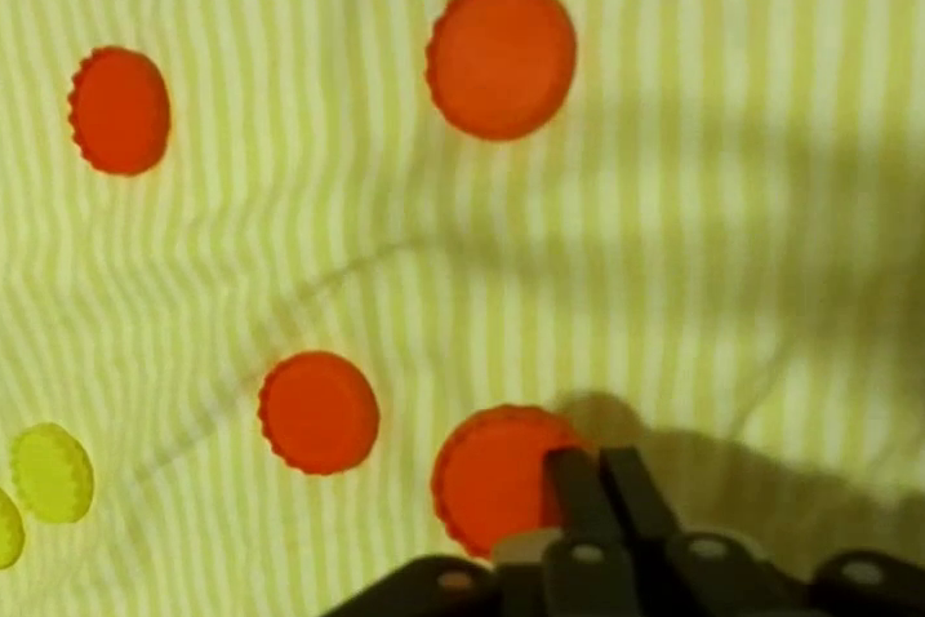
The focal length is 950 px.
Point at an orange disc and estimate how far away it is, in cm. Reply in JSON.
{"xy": [502, 48], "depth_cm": 20.2}
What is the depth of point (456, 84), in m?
0.208
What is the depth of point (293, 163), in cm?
23.2
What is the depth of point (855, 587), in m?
0.117
